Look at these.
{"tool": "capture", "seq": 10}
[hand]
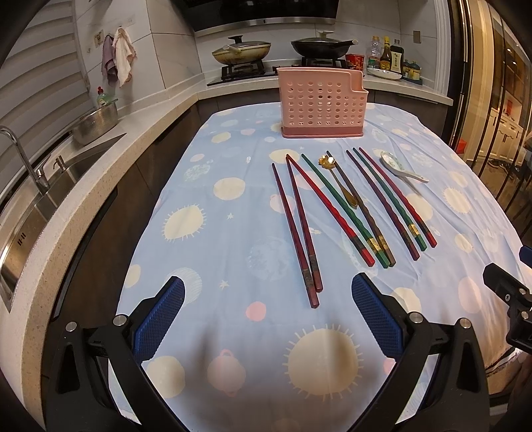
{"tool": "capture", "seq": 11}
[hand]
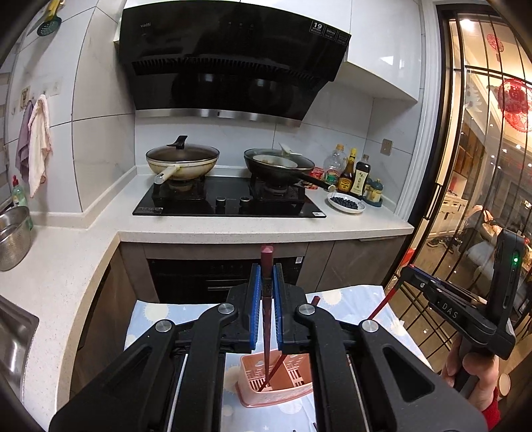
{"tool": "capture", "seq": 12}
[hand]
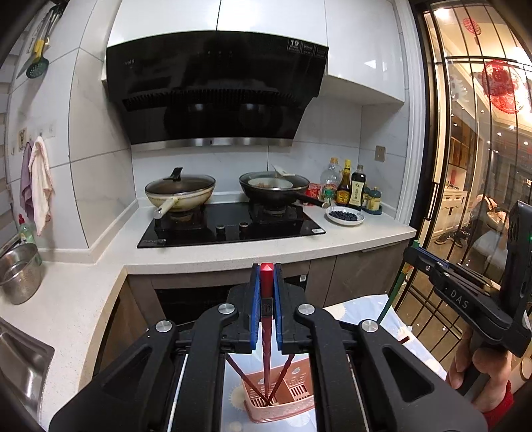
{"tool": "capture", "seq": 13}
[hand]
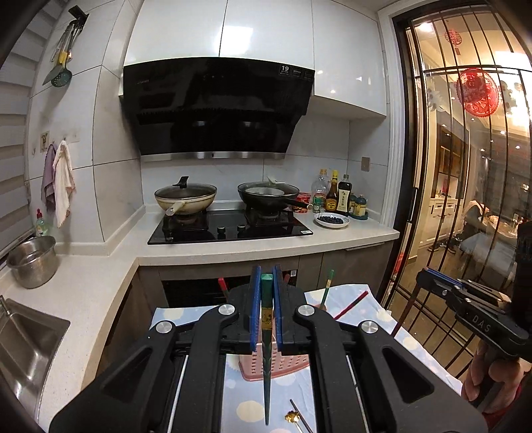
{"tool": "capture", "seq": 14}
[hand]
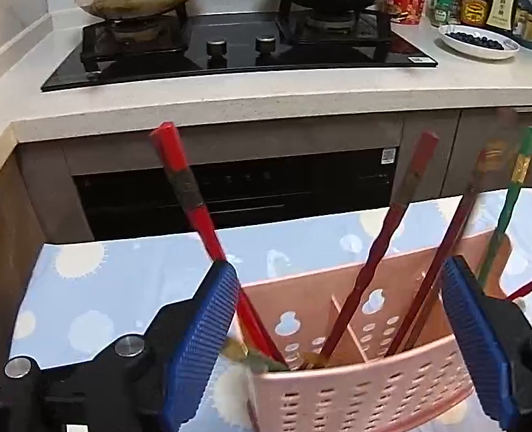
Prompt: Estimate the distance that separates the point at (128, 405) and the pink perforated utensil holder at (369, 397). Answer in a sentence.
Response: The Euclidean distance from the point at (128, 405) to the pink perforated utensil holder at (369, 397) measures 6.9 in.

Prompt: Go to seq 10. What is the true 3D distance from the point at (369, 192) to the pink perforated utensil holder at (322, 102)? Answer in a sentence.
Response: The point at (369, 192) and the pink perforated utensil holder at (322, 102) are 8.1 in apart.

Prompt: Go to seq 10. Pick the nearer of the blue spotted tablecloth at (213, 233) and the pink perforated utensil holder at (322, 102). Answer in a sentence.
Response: Weighing the blue spotted tablecloth at (213, 233) against the pink perforated utensil holder at (322, 102) for camera distance, the nearer is the blue spotted tablecloth.

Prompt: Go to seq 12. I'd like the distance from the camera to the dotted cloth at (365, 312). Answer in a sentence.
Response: The dotted cloth at (365, 312) appears at a camera distance of 19.3 in.

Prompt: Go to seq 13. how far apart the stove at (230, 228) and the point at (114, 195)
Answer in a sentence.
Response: Measured in 3D, the distance from the stove at (230, 228) to the point at (114, 195) is 22.6 in.

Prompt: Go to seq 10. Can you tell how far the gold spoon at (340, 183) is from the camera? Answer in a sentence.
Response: From the lens, the gold spoon at (340, 183) is about 11.3 in away.

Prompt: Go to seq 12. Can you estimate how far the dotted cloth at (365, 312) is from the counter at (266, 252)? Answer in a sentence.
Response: distance from the counter at (266, 252) to the dotted cloth at (365, 312) is roughly 14.8 in

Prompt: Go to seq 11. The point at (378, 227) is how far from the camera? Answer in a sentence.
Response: The distance between the lens and the point at (378, 227) is 32.2 in.

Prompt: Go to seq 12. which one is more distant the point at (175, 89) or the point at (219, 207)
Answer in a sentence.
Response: Seen from the camera, of the point at (175, 89) and the point at (219, 207) the further one is the point at (219, 207).

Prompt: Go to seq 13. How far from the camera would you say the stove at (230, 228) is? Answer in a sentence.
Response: Relative to the camera, the stove at (230, 228) sits at a depth of 38.0 in.

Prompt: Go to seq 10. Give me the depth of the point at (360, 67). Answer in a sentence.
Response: Seen from the camera, the point at (360, 67) lies at a depth of 36.1 in.

